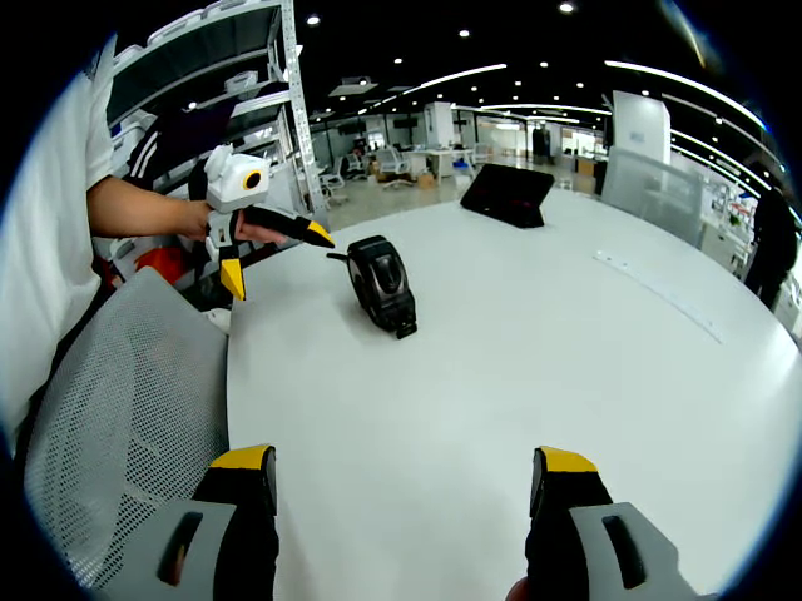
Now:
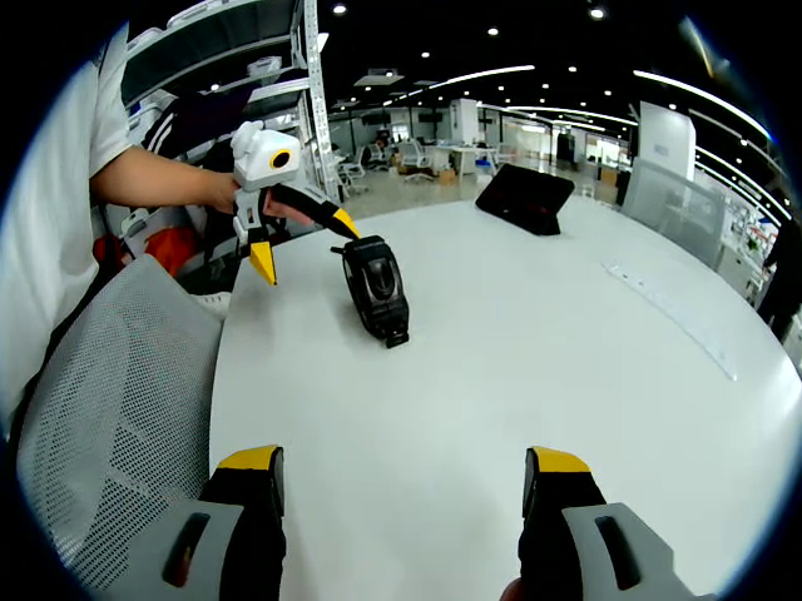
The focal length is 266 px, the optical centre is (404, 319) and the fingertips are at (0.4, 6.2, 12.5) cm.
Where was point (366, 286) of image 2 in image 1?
[375, 281]
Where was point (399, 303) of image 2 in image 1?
[405, 296]
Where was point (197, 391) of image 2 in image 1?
[208, 404]
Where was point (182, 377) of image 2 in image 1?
[192, 390]
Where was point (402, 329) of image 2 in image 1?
[410, 320]
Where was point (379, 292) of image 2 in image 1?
[387, 286]
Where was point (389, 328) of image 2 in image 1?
[397, 320]
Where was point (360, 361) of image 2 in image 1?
[369, 355]
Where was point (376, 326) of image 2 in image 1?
[385, 319]
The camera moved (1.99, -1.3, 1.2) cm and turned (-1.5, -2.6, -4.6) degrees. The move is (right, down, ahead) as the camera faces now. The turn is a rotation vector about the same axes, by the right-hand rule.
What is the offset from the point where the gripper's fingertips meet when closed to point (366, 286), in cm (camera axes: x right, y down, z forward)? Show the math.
Match in image 1: (375, 281)
Lens distortion: small
Corrected for the turn = (375, 281) rotated by (1.5, 2.6, 4.6) degrees = (390, 272)
Disparity in x = 390 - 366 = 24 px
Pixels from centre = 390 - 404 = -14 px
Depth = (focal length × move right - pixels from centre × move ahead) / disparity = (266 × 1.99 - (-14) × 1.2) / 24 = (529.34 - (-16.8)) / 24 = 546.14 / 24 = 22.8 cm
Right of the camera = (x - centre x) × depth / focal length = (366 - 404) × 22.8 / 266 = -3.3 cm
Down from the camera = (y - centre y) × depth / focal length = (286 - 319) × 22.8 / 266 = -2.8 cm
From the fingertips = (right, down, depth) - fingertips = (-3.3, -2.8, 22.8) - (0.4, 6.2, 12.5) = (-3.7, -9.0, 10.3) cm
Between the fingers? no
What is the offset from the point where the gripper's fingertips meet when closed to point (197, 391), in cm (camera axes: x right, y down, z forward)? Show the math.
Match in image 1: (208, 404)
Lens distortion: too large to triangulate
Depth ≈ 22.0 cm
Right of the camera ≈ -23.0 cm
Down from the camera ≈ 8.0 cm
From the fingertips = (right, down, depth) - fingertips = (-23.0, 8.0, 22.0) - (0.4, 6.2, 12.5) = (-23.4, 1.8, 9.5) cm
Between the fingers? no
